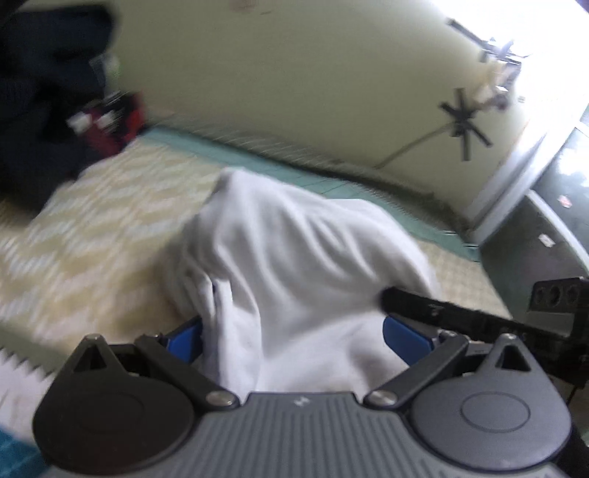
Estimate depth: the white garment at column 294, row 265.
About 0.151 meters from the camera.

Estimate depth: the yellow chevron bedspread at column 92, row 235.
About 0.158 meters from the camera.

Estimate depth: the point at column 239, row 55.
About 0.320 meters from the camera.

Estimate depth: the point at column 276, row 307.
About 0.145 meters from the camera.

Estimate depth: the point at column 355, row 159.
About 0.503 meters from the camera.

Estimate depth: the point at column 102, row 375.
About 0.057 meters from the camera.

